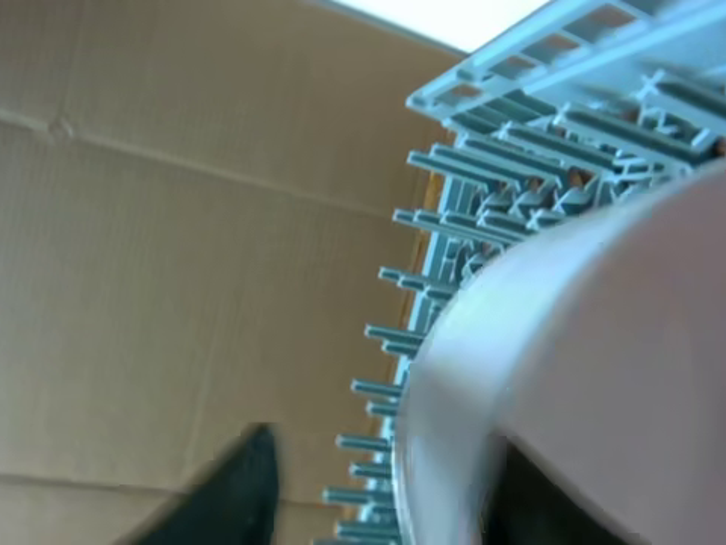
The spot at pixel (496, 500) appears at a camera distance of 0.063m.
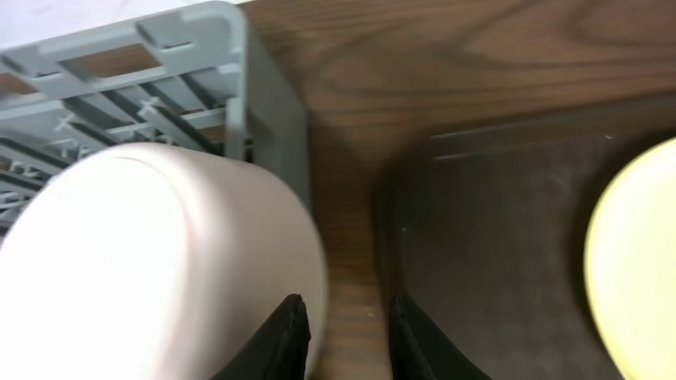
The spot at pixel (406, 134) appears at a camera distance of 0.251m.
